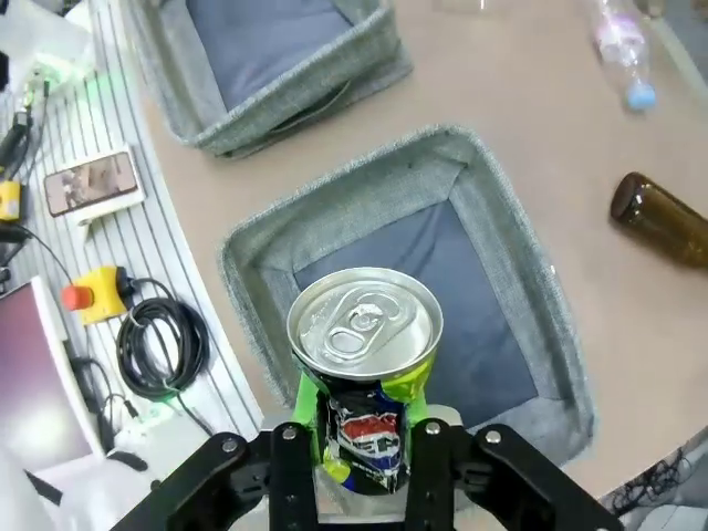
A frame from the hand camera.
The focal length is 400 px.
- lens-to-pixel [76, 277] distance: 0.58 m.
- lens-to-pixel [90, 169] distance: 0.51 m.
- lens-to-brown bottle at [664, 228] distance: 0.28 m.
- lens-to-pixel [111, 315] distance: 0.52 m.
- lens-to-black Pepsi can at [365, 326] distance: 0.12 m.
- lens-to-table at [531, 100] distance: 0.34 m.
